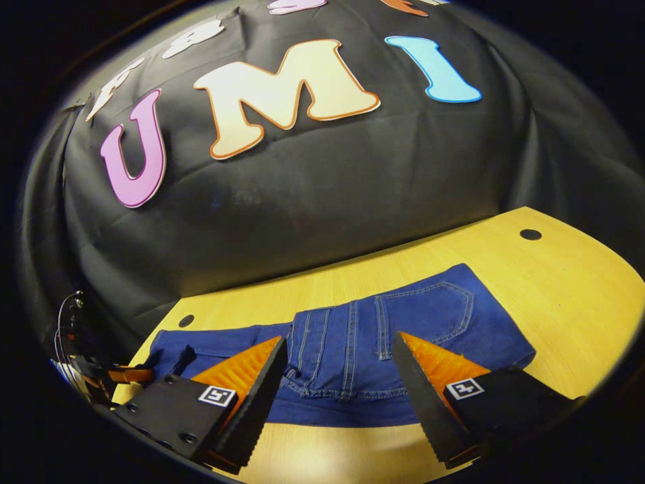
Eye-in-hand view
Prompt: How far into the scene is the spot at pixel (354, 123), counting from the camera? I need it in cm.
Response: 36 cm

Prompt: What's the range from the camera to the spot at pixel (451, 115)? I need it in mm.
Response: 336 mm

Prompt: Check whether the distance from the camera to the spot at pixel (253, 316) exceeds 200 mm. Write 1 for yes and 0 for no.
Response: 1

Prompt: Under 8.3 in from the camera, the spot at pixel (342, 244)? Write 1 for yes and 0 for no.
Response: 0

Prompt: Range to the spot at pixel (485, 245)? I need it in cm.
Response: 36 cm

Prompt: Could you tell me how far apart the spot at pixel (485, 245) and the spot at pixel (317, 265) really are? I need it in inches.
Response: 16 in

